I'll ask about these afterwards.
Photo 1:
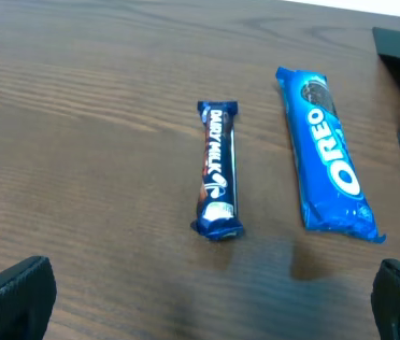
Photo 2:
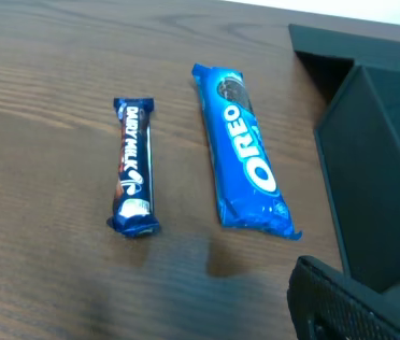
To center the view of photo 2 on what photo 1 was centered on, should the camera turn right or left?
left
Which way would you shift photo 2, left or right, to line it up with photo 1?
right
